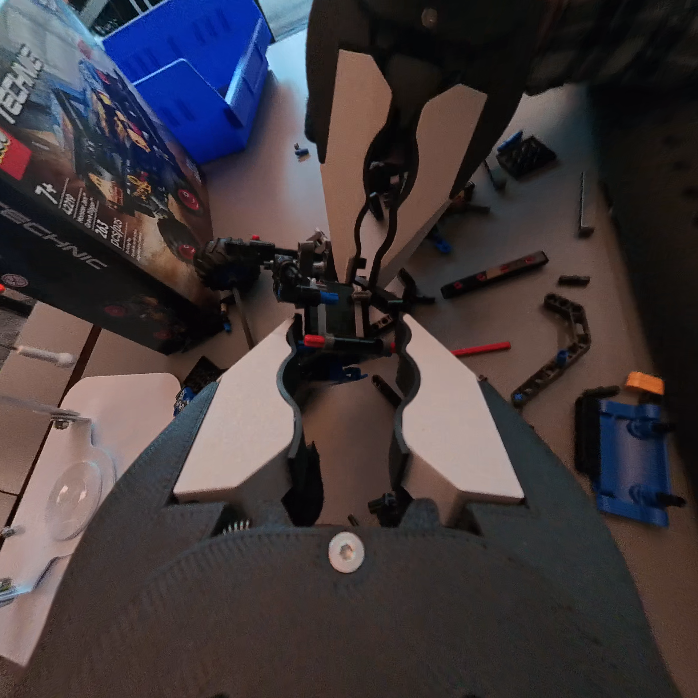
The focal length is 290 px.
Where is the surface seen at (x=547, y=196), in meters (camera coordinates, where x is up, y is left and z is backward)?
(0.116, -0.150, -0.222)

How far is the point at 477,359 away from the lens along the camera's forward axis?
7.70 inches

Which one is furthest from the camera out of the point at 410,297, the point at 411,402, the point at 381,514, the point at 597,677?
the point at 410,297

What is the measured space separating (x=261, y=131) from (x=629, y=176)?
1.334 feet

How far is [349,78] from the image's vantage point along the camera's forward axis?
12.2 centimetres

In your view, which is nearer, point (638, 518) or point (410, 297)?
point (638, 518)

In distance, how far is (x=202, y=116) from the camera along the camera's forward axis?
0.350 m

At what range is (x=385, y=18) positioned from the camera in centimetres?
11.3

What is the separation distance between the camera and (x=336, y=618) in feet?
0.138

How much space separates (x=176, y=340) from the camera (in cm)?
28.1

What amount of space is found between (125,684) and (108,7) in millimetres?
3247

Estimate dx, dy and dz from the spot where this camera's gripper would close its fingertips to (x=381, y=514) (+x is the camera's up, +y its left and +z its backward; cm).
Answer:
(-11.6, -2.0, -2.6)

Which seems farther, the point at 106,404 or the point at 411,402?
the point at 106,404

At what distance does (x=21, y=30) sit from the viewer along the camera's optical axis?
19.7 centimetres

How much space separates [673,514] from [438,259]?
196 millimetres

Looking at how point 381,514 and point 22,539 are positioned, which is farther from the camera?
point 22,539

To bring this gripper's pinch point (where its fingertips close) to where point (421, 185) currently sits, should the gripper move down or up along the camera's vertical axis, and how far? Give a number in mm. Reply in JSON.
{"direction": "up", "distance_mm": 60}

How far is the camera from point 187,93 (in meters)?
0.326

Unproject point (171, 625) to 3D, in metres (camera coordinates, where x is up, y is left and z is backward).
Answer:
(-0.039, 0.025, -0.041)

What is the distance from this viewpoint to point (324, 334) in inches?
4.65

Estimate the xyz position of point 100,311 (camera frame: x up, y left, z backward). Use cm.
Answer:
(2.9, 19.3, -22.7)

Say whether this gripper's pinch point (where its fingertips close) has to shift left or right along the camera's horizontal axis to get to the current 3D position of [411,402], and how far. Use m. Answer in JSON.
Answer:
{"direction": "right", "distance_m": 0.018}

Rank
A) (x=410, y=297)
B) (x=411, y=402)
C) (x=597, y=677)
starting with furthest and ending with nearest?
(x=410, y=297) > (x=411, y=402) > (x=597, y=677)

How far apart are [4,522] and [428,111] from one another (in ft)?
1.594

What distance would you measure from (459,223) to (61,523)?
16.32 inches

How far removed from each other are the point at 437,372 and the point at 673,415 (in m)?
0.146

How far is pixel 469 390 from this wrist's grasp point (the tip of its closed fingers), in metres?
0.078
